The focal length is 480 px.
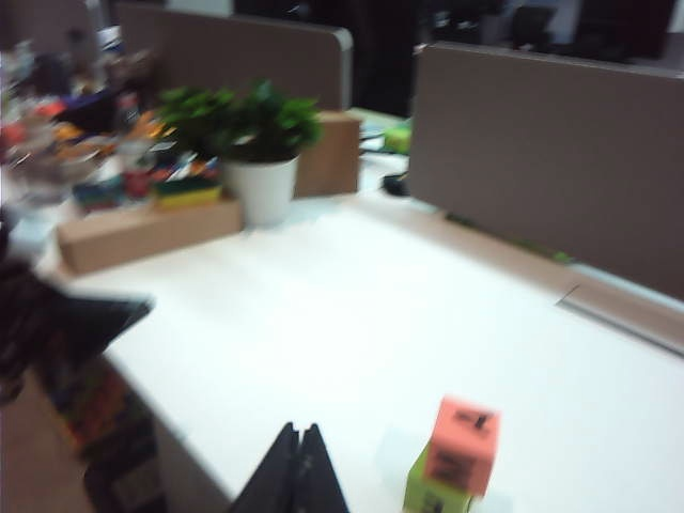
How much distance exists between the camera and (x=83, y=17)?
7.432ft

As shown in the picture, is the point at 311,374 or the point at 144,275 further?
the point at 144,275

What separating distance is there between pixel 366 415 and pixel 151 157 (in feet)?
2.263

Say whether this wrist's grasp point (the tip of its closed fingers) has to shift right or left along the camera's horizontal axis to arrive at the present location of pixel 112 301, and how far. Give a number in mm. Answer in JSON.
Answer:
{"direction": "left", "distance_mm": 187}

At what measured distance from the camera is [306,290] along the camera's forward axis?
0.745 meters

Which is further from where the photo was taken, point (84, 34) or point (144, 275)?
point (84, 34)

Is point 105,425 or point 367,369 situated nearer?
point 367,369

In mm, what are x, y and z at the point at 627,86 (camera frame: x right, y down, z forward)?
(396, -239, 690)

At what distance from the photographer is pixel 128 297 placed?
41.8 cm

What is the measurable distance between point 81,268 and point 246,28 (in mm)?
914

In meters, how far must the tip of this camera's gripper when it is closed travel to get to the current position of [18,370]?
0.335

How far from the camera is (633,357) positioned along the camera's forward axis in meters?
0.641

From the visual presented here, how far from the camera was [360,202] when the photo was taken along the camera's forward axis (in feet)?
3.556

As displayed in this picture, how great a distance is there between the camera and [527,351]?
0.641m

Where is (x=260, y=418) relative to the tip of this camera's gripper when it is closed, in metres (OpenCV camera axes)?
(-0.084, 0.135, 0.418)

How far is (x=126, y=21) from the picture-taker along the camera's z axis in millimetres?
1857

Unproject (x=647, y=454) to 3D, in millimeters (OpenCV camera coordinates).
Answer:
(306, 205, 498)

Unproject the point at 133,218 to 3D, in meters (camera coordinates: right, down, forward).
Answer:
(-0.351, -0.060, 0.797)

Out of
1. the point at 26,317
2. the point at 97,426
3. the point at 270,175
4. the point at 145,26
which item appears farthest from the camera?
the point at 145,26

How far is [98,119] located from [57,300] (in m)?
1.257

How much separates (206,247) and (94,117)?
0.860 metres

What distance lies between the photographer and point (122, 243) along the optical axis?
0.772 m

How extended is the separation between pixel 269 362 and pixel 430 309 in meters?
0.254

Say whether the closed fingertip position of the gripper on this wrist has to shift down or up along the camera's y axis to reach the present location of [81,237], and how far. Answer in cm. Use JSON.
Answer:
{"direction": "up", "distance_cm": 6.3}

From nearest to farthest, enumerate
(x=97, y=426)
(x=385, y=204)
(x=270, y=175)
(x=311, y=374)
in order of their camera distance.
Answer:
(x=311, y=374) < (x=270, y=175) < (x=385, y=204) < (x=97, y=426)

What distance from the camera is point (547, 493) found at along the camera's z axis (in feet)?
1.486

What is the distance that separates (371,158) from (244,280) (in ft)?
2.410
